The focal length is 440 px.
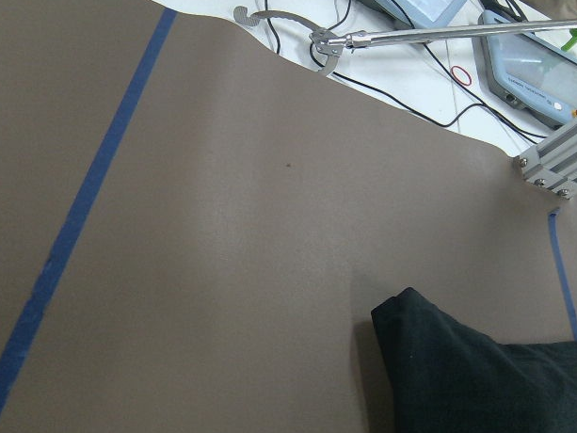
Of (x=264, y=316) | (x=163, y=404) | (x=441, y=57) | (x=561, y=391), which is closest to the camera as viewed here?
(x=163, y=404)

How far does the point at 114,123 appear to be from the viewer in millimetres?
289

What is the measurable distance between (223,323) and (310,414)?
0.072 m

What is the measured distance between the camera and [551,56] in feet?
2.776

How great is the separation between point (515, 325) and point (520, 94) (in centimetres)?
50.6

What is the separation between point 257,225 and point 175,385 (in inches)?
4.46

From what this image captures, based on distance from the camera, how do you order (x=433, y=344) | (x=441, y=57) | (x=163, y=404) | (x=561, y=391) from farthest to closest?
(x=441, y=57) → (x=561, y=391) → (x=433, y=344) → (x=163, y=404)

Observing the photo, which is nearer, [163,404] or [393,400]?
[163,404]

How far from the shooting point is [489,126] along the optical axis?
2.242 ft

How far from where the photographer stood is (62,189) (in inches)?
9.99

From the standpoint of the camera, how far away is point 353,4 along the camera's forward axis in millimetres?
694

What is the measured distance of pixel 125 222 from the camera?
25.9 cm

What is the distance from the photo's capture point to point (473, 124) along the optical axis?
26.31 inches

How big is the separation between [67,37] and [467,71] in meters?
0.641

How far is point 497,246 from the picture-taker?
0.386 metres

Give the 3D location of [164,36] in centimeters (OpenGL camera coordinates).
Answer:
(-9.8, 14.2, -34.5)

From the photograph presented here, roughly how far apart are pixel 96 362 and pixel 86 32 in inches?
9.20

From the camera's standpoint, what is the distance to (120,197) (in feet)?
0.872

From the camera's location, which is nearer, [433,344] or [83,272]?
[83,272]

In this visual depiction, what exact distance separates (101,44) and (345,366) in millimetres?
280

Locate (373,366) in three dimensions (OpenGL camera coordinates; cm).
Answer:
(5.4, -9.6, -28.1)

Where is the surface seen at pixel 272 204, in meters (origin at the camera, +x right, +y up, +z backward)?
(-0.011, 0.008, -0.310)

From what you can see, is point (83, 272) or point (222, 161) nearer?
point (83, 272)
